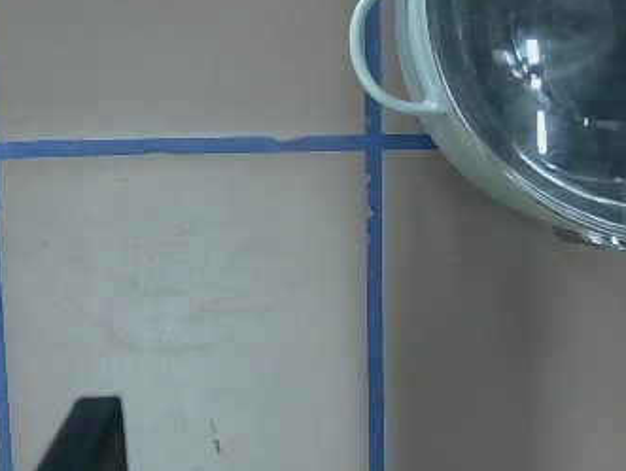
| measured depth of the point at (339, 305) | 55.8 cm |
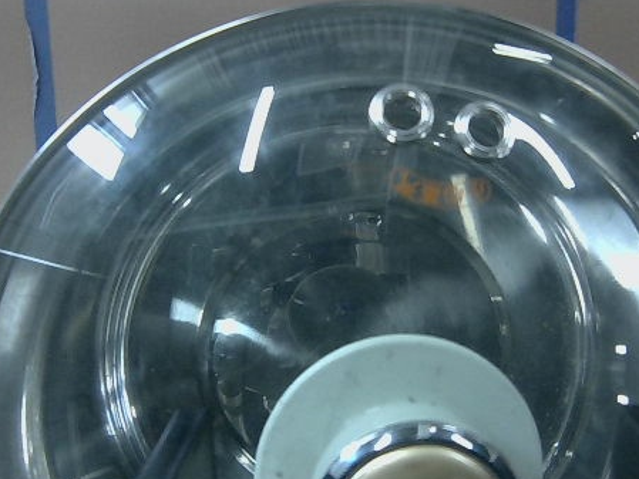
| measured depth of the point at (634, 70) | 31.2 cm |
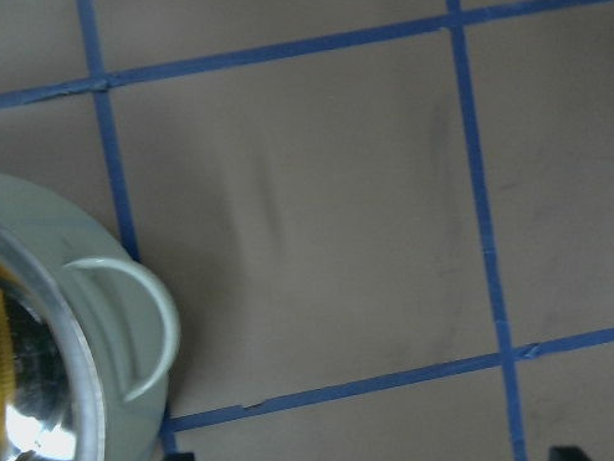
| measured depth of the point at (177, 306) | 39.6 cm |
